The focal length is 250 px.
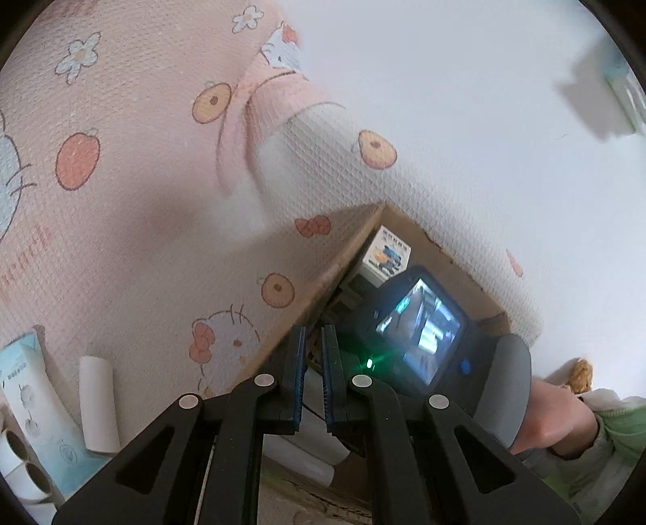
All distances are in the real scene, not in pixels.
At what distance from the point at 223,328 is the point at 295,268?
154mm

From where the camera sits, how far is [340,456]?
0.22m

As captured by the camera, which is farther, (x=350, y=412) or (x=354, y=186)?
(x=354, y=186)

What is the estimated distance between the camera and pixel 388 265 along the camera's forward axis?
24.2cm

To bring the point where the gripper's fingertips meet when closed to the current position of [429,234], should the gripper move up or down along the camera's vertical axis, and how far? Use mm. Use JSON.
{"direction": "up", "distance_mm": 78}

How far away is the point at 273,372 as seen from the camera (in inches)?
3.37

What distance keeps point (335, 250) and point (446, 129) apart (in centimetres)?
26.3

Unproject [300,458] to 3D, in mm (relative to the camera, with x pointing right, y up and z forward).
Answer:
(-19, -195, 200)

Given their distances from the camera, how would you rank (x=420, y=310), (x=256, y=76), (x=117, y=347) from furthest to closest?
(x=256, y=76) → (x=117, y=347) → (x=420, y=310)

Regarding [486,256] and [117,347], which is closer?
[117,347]

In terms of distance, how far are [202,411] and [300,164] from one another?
310mm

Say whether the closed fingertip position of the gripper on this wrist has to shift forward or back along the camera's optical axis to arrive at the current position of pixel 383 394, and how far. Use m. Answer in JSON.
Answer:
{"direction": "back", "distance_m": 0.059}

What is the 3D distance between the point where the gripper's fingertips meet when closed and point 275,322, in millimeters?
214

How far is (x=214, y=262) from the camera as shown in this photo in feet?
1.10

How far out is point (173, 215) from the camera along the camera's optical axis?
30.9 cm

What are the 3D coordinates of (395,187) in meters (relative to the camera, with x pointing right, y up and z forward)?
(0.092, 0.099, 0.281)

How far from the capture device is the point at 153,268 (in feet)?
0.92

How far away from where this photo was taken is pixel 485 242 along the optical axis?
273 millimetres

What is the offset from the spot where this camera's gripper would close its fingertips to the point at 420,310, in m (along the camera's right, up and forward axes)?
(0.070, 0.006, 0.028)

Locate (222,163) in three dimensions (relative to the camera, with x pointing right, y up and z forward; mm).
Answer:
(-151, 165, 341)

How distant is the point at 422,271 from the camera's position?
17.7cm

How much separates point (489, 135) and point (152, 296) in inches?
21.21

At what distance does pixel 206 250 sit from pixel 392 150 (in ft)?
0.96

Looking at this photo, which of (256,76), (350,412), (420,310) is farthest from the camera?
(256,76)

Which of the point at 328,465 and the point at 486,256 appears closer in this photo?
the point at 328,465

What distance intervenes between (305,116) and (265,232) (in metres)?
0.19

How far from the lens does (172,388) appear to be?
21.7 cm
